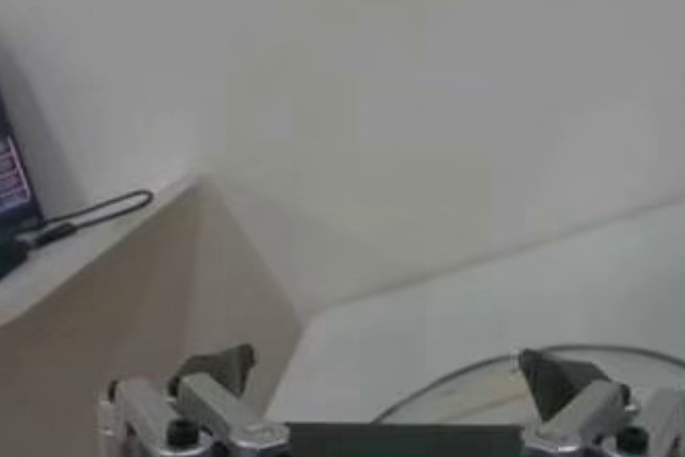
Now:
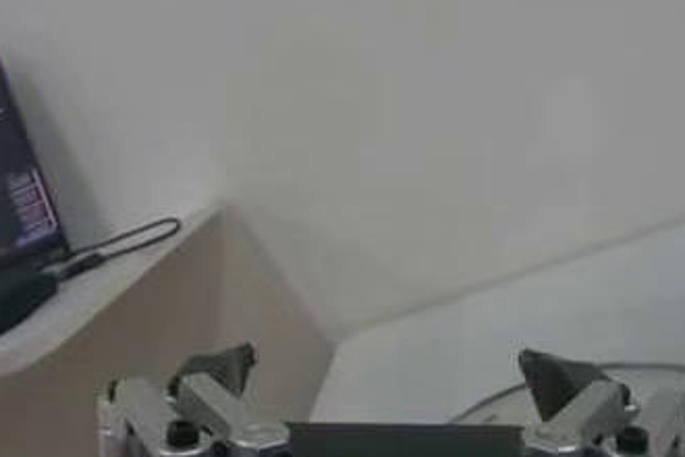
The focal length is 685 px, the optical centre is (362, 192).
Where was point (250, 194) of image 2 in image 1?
[224, 169]
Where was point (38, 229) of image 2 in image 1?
[12, 198]
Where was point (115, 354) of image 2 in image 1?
[87, 324]
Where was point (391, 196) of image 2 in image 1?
[364, 176]
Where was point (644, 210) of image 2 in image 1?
[611, 198]
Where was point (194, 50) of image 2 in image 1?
[172, 24]
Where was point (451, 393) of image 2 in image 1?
[414, 372]
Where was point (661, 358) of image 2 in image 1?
[615, 341]
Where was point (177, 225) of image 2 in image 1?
[150, 197]
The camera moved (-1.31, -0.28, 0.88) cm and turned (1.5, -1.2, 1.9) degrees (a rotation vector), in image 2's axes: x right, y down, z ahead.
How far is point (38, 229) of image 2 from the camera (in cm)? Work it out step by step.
Match in image 1: (12, 198)
Lens distortion: small
Without the rotation = (12, 198) rotated by (-1.5, 1.2, -1.9) degrees = (30, 227)
Disparity in x = 30 - 38 = -8 px, too small to triangulate
Depth: about 76.3 cm
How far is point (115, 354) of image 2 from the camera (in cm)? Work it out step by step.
Match in image 1: (87, 324)
Lens distortion: small
Without the rotation = (87, 324) rotated by (-1.5, 1.2, -1.9) degrees = (107, 350)
Disparity in x = 107 - 115 = -8 px, too small to triangulate
Depth: about 84.5 cm
